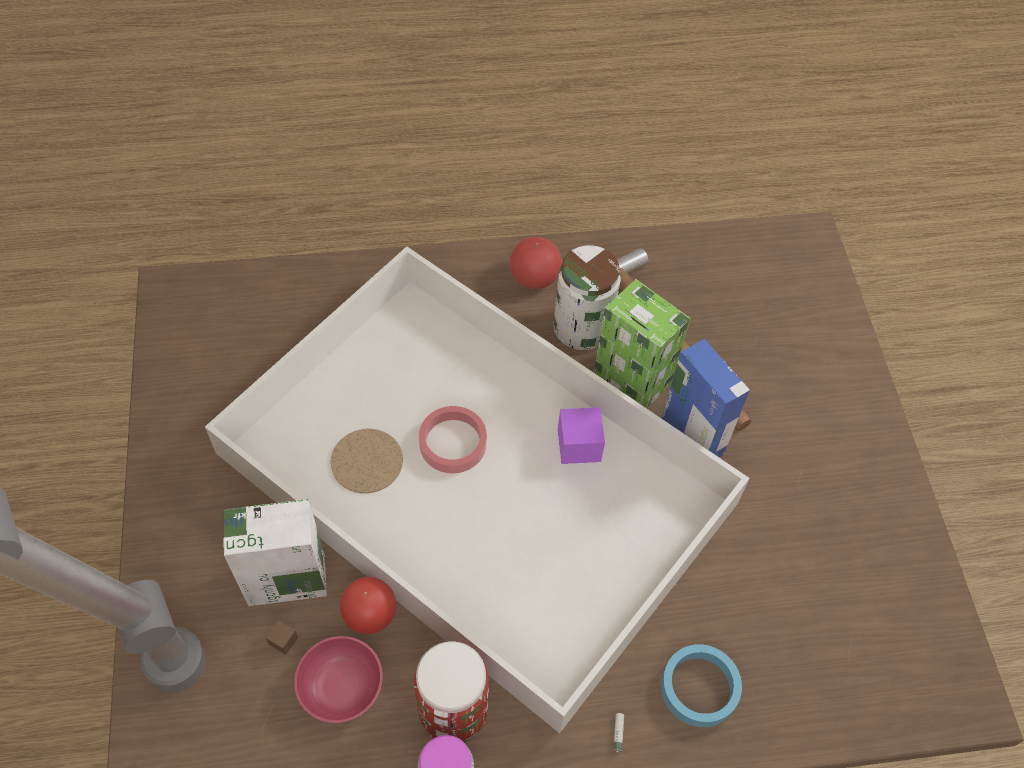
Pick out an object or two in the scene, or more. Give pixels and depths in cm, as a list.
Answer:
- box [705, 398]: 142.6 cm
- cube [282, 637]: 136.2 cm

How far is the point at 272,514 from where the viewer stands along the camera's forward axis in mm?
1298

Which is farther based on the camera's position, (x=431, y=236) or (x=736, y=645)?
(x=431, y=236)

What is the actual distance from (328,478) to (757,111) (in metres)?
1.88

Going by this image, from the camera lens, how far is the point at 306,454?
5.001 ft

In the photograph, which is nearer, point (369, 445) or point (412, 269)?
point (369, 445)

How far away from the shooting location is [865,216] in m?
2.74

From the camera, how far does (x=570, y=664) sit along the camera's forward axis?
137.9 centimetres

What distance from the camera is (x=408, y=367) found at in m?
1.60

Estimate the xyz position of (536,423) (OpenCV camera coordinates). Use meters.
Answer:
(0.035, 0.056, 1.561)

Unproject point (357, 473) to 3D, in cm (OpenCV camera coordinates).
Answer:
(-21.1, 12.2, 150.7)

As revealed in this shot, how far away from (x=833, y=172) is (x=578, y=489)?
5.397ft

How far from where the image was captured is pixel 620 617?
1.41 meters

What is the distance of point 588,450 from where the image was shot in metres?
1.50

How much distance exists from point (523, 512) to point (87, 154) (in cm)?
184.1

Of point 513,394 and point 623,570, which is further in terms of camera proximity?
point 513,394

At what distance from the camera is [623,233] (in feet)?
5.75

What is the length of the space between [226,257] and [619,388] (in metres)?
1.36
